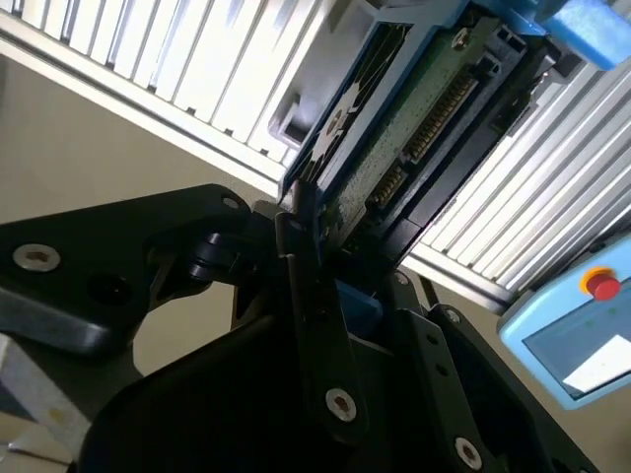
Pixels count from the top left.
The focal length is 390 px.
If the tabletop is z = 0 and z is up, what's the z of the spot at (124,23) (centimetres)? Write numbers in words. Zero centimetres
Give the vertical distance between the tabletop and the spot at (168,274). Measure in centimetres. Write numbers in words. Thirty-one centimetres
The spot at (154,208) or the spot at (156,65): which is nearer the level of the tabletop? The spot at (156,65)
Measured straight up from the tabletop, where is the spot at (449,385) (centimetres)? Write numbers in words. Thirty-three centimetres
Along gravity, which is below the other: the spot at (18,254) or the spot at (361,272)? The spot at (361,272)
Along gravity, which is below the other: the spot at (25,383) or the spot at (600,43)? The spot at (600,43)
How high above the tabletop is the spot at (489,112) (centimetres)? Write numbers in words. Twenty-eight centimetres
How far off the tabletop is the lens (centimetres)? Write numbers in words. Thirty-nine centimetres
